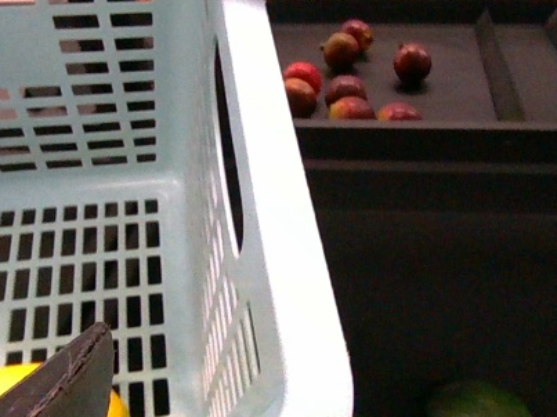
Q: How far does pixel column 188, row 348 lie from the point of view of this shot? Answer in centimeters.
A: 32.4 centimeters, roughly.
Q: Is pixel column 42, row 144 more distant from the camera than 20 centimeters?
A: Yes
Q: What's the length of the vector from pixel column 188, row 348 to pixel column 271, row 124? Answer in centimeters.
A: Straight line: 18.1 centimeters.
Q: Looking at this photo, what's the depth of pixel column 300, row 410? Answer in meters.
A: It's 0.133 meters away.
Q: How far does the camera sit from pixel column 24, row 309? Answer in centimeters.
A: Approximately 34.2 centimeters.
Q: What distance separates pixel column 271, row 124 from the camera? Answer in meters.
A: Roughly 0.191 meters.
